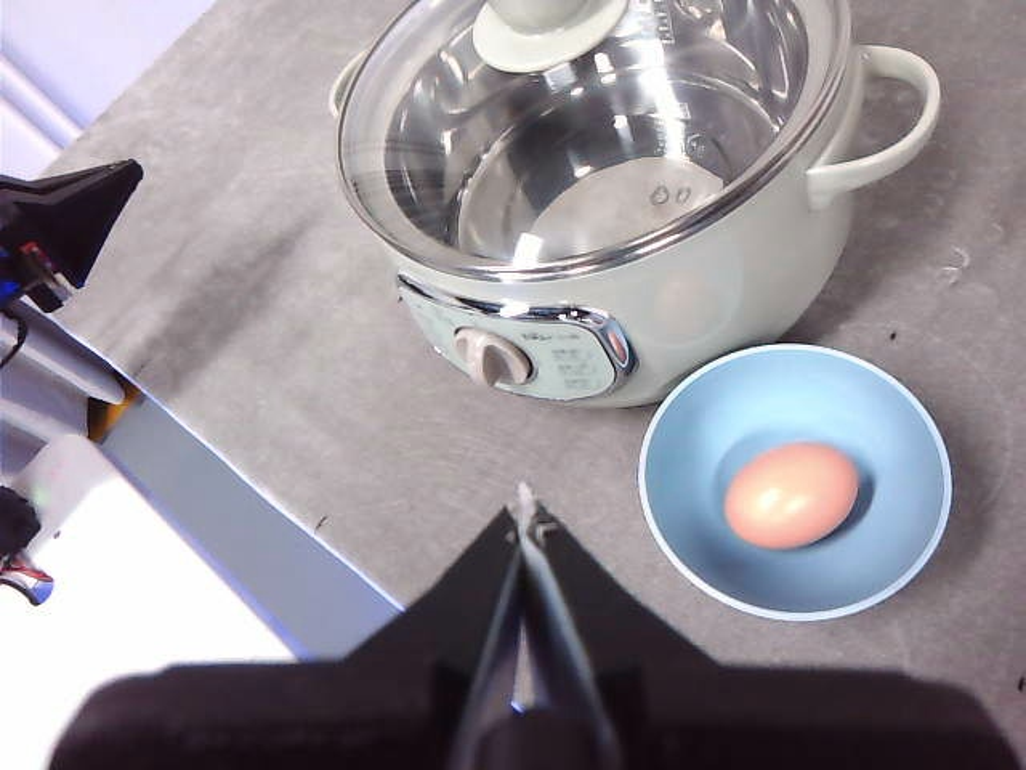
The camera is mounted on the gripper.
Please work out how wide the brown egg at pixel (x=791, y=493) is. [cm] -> 6
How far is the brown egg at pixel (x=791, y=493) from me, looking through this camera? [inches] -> 12
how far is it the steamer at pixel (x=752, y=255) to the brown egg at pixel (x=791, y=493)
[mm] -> 103
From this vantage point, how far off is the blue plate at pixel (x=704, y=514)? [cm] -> 34
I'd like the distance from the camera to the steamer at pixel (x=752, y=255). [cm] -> 30
